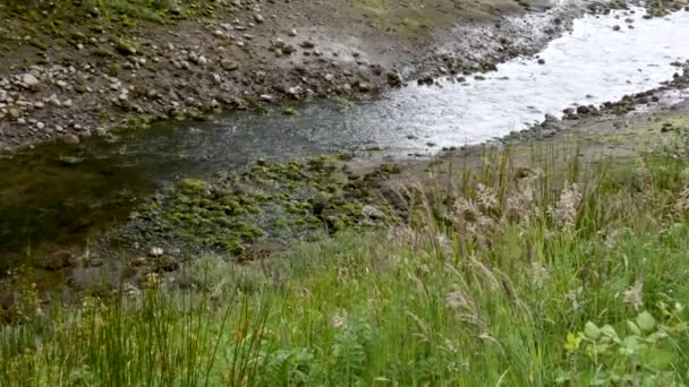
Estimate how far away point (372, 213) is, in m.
10.66
